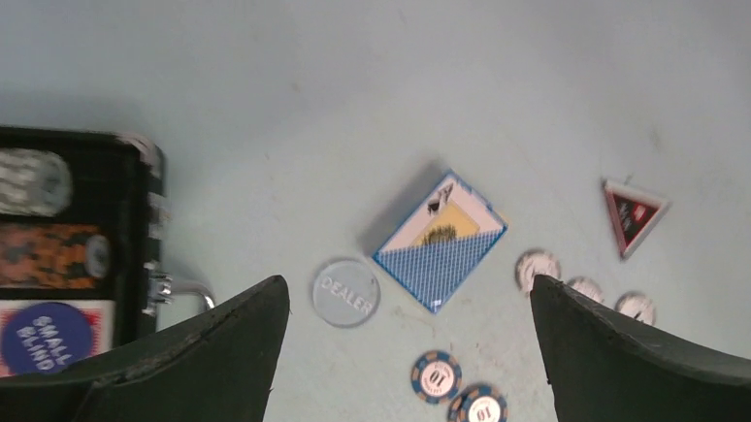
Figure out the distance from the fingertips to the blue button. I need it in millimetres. 246
